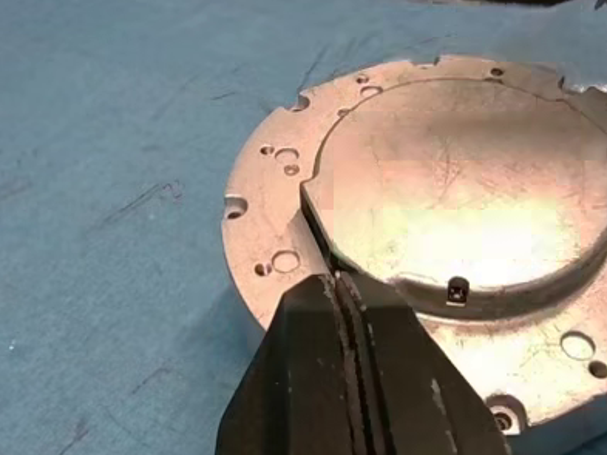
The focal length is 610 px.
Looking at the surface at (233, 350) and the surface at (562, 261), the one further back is the surface at (233, 350).
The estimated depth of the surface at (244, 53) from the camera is 257 mm.
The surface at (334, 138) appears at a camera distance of 132 mm.
